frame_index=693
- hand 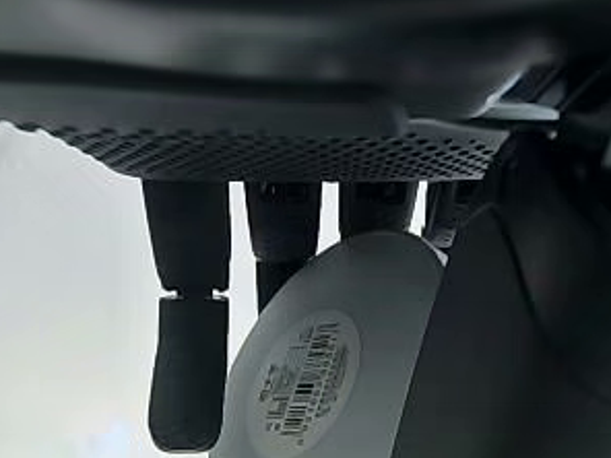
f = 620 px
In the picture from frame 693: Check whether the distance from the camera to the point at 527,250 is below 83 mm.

yep

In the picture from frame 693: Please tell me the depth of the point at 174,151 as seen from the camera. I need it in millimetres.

approx. 98 mm

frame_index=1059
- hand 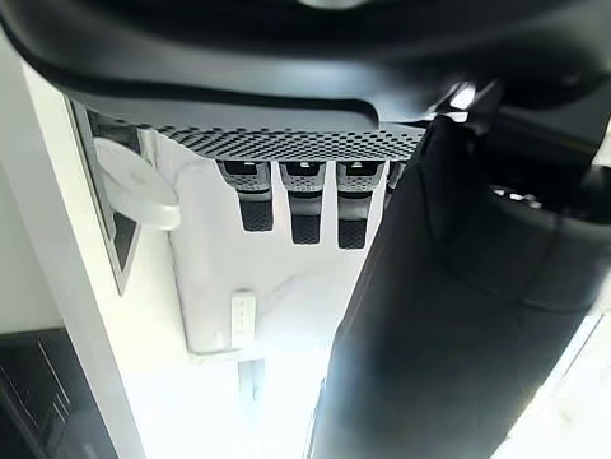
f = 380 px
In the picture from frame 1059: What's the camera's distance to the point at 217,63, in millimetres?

approx. 50 mm

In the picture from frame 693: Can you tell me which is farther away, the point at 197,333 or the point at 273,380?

the point at 197,333

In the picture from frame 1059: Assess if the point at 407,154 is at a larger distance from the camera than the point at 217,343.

nope

